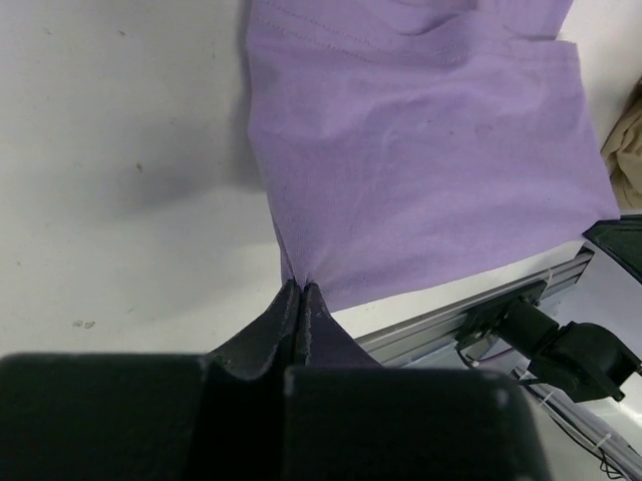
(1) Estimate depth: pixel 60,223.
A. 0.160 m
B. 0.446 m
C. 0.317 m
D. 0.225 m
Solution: A
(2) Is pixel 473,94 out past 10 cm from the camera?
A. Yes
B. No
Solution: A
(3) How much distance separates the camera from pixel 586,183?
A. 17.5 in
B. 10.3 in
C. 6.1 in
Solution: B
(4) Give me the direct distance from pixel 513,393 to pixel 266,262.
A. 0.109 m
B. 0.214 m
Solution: B
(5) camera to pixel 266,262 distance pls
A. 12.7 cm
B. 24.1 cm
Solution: B
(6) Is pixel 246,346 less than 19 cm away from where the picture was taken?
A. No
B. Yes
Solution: B
